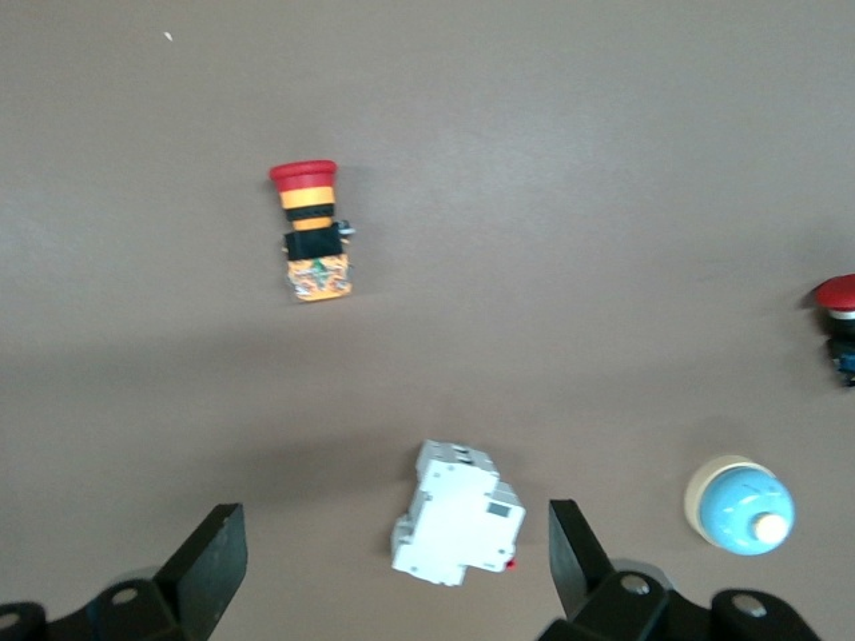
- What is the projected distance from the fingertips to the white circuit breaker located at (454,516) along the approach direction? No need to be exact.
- 138 mm
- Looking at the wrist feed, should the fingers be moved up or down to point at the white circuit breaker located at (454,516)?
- down
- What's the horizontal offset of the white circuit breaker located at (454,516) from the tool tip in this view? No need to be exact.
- 27 mm to the right
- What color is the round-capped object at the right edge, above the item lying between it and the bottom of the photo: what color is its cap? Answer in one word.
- Red
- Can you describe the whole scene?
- Several small objects are spread out on a plain greyish surface, seen from above. They include a white boxy device, a blue rounded item with a pale base, and two parts with red caps, one cut off by the edge of the view. Black gripper fingers show at the bottom.
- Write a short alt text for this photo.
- A robot gripper's black fingers reach over a plain grey surface with a few small electrical-looking parts on it.
